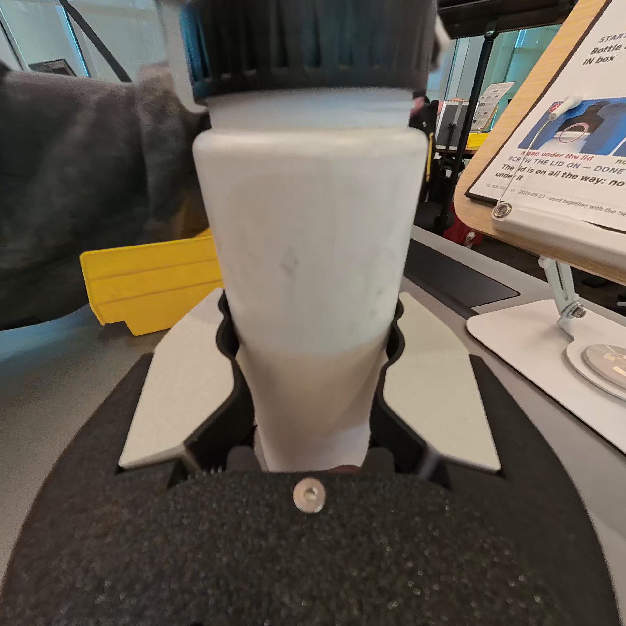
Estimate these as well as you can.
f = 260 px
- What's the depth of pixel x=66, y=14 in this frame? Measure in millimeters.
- It's about 3211 mm away.
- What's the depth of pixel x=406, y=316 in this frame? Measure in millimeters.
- It's about 105 mm away.
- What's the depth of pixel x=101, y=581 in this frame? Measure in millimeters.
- It's about 39 mm away.
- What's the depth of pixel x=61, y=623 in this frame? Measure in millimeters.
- It's about 36 mm away.
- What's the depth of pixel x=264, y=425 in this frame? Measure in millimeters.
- It's about 127 mm away.
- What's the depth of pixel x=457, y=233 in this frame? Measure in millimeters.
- It's about 2162 mm away.
